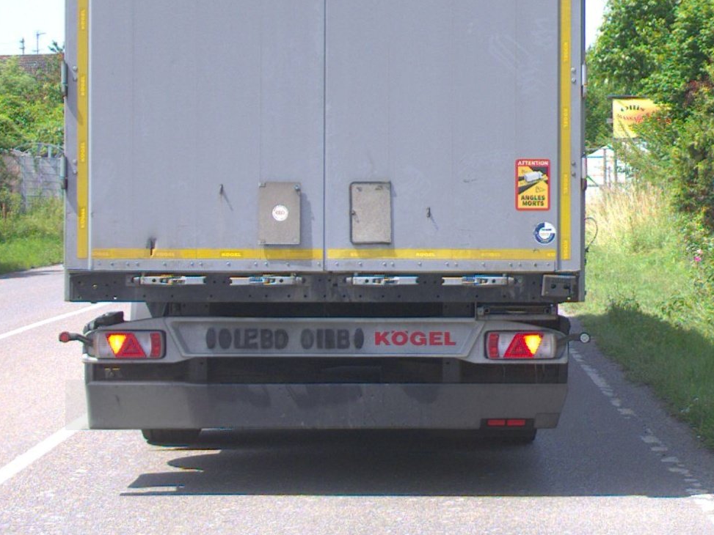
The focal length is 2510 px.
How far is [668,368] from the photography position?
2016 centimetres

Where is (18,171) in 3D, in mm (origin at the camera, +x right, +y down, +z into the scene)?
(-8642, -2430, 64617)

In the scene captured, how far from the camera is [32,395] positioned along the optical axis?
61.8ft

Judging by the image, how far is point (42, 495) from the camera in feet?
41.2

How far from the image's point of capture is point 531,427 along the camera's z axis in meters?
12.3

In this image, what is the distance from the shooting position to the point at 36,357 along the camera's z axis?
23102mm

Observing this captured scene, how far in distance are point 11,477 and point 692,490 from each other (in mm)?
3576

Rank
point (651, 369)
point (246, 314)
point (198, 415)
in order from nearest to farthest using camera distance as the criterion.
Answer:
point (198, 415) < point (246, 314) < point (651, 369)

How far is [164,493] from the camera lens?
12.5 meters

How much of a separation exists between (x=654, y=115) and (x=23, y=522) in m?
53.0

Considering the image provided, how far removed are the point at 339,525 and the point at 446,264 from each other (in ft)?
4.54

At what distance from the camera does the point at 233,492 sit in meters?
12.7

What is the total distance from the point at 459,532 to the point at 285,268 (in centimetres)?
154

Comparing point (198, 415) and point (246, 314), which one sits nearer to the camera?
point (198, 415)

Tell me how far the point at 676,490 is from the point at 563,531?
159 centimetres

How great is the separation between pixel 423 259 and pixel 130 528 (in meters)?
1.87

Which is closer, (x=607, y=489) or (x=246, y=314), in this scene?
(x=607, y=489)

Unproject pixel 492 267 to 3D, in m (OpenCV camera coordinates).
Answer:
(0.65, 0.00, 12.04)

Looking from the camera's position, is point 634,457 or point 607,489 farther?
point 634,457

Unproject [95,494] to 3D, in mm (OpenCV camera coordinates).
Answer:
(-1303, 1124, 12598)

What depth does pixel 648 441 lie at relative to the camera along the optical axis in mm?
15434

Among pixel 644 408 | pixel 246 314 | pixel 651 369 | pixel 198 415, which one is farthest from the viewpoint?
pixel 651 369

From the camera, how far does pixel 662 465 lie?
1416 cm
